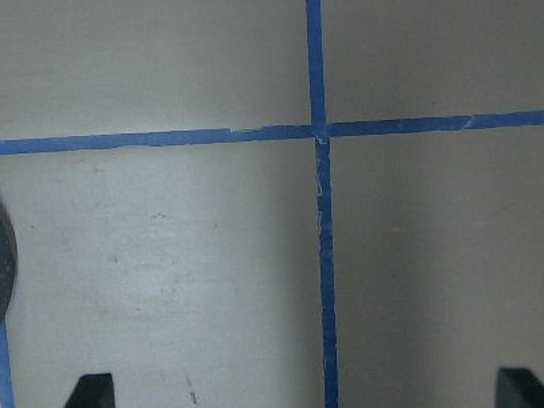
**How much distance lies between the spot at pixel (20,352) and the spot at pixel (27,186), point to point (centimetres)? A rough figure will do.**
12 centimeters

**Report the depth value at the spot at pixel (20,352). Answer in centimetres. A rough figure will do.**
46 centimeters

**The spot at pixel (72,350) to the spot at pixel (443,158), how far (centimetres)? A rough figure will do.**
30 centimeters

